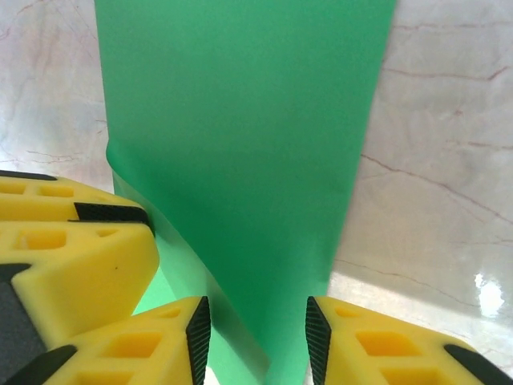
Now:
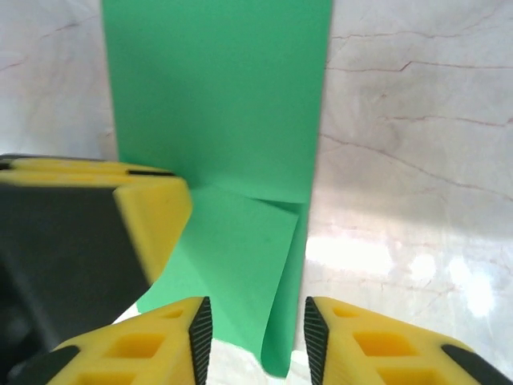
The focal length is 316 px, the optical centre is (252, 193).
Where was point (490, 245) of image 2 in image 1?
out of view
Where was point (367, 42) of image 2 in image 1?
[444, 35]
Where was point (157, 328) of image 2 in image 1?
on the gripper
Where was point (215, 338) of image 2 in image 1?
[213, 370]
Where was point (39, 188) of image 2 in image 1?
out of view
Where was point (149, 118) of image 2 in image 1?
[147, 116]
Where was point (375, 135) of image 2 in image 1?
[438, 163]
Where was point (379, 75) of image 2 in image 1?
[455, 84]
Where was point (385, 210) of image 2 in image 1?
[438, 259]
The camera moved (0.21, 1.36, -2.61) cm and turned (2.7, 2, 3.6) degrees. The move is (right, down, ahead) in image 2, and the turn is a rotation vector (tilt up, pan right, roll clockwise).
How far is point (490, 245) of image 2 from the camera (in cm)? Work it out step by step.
Same point in image 1: out of view, so can't triangulate
Depth ≈ 10.7 cm
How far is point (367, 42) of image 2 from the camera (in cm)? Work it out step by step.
Same point in image 1: (444, 35)
Lens distortion: small
With the camera's turn undone = (444, 35) rotated by (-2.7, -2, -3.6) degrees = (416, 45)
Shift in x = 416 − 367 = 49 px
Pixels from centre = 416 − 252 = 164 px
Depth = (focal length × move right − pixels from centre × move ahead) / shift = (316 × 0.21 − 164 × (-2.61)) / 49 = (66.36 − (-428.04)) / 49 = 494.4 / 49 = 10.1 cm
